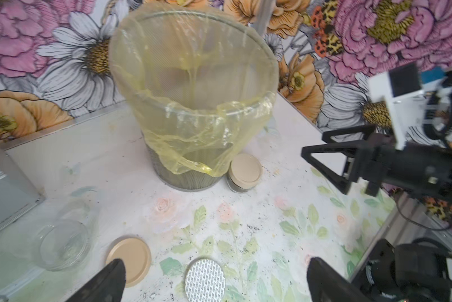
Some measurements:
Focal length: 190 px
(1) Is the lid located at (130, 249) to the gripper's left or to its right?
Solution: Left
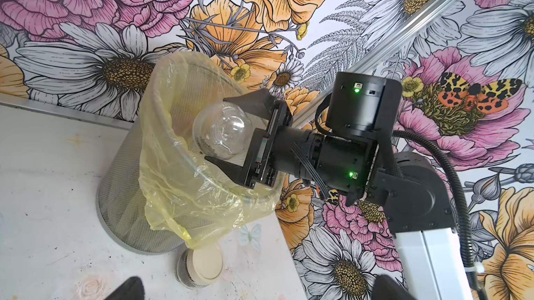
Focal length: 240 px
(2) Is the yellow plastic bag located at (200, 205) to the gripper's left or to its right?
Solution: Left
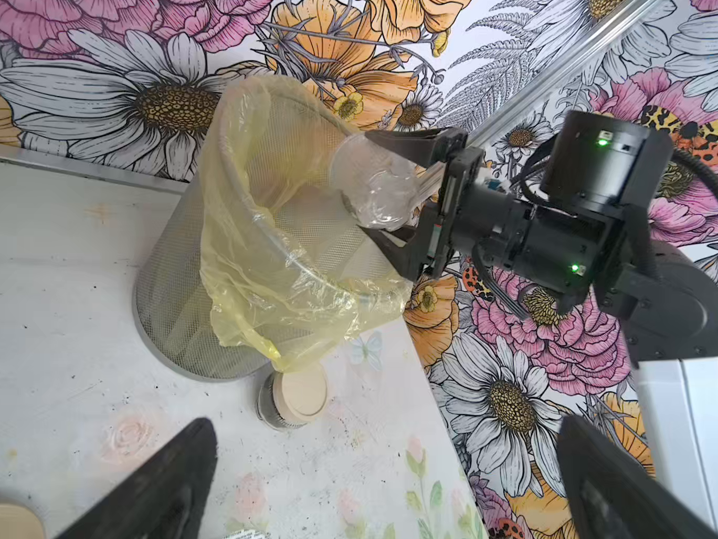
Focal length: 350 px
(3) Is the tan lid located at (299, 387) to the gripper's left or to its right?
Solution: Left
